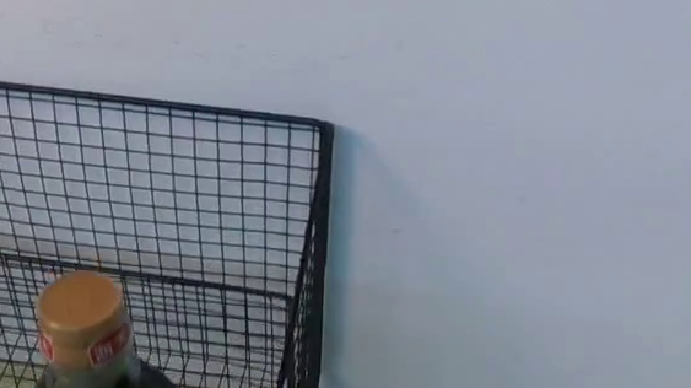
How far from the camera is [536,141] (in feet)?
1.908

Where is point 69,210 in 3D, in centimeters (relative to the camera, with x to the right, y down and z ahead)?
(-16.7, 0.9, 66.5)

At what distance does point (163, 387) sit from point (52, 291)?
7.2 centimetres

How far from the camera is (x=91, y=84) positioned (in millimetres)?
599

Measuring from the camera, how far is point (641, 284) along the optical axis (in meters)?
0.636

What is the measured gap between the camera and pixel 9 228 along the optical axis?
26.92 inches

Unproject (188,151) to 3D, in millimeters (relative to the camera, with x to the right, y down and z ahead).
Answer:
(-88, -24, 622)

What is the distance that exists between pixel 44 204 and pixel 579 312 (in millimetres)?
324

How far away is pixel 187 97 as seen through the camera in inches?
23.48

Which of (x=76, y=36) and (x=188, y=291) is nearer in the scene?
(x=76, y=36)

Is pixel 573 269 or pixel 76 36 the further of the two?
pixel 573 269

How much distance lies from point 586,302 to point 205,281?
8.96 inches

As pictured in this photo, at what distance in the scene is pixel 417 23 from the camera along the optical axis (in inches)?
21.53

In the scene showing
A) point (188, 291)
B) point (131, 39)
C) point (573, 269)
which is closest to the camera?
point (131, 39)

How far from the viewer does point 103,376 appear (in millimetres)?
425

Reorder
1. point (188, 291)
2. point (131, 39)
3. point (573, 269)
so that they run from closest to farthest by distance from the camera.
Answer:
1. point (131, 39)
2. point (573, 269)
3. point (188, 291)

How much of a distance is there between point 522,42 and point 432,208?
0.115 m

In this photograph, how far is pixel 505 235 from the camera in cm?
62.7

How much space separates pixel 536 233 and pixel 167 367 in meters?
0.275

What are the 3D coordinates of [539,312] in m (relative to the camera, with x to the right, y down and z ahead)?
(0.114, 0.070, 0.663)

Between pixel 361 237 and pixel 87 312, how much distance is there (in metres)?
0.259

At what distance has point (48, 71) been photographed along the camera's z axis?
598 mm
